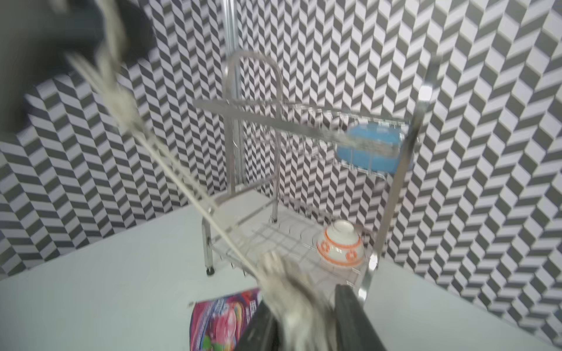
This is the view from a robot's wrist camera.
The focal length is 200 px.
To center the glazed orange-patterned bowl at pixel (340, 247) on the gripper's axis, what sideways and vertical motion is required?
Right by 9.8cm; down by 21.7cm
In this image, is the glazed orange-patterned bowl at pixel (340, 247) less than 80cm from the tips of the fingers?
Yes
